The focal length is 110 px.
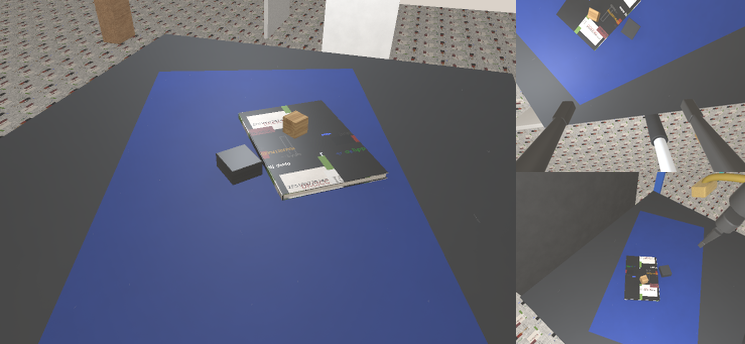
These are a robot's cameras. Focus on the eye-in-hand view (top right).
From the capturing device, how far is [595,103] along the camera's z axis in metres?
0.48

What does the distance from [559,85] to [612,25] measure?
0.988ft

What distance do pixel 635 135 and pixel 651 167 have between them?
1043 mm

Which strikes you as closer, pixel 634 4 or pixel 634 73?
pixel 634 4

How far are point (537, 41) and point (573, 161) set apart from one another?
8.226 feet

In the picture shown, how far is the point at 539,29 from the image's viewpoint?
34.5 centimetres

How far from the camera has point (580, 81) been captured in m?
0.43

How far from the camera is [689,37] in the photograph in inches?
14.73

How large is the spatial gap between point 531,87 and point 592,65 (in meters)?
0.26

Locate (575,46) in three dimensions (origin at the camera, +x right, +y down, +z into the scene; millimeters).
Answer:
(-183, -132, 371)

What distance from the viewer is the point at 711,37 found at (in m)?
0.38

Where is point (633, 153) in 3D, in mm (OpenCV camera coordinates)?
(53, 1273, 2130)

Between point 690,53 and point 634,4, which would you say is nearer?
point 634,4

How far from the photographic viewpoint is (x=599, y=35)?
0.35 meters

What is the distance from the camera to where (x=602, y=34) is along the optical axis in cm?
35.0

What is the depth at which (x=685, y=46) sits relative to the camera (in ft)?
1.27

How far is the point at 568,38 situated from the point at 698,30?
42.9 cm

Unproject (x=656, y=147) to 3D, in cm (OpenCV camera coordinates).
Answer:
(12.6, 29.1, 53.2)

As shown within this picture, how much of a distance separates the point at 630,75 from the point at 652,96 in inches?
5.45

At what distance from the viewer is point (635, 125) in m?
1.81
